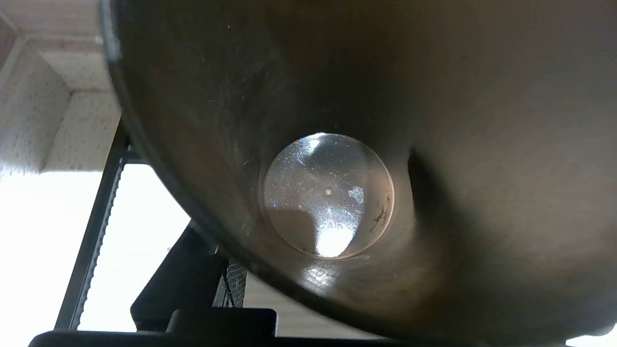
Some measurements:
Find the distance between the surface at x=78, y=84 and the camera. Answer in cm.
about 26.5 centimeters
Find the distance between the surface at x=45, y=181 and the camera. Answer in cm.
about 23.5 centimeters
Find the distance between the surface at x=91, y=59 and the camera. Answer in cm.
about 24.8 centimeters
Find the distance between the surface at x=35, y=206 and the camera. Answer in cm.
about 22.6 centimeters
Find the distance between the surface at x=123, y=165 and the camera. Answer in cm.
about 17.3 centimeters
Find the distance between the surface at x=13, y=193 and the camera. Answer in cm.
about 21.2 centimeters
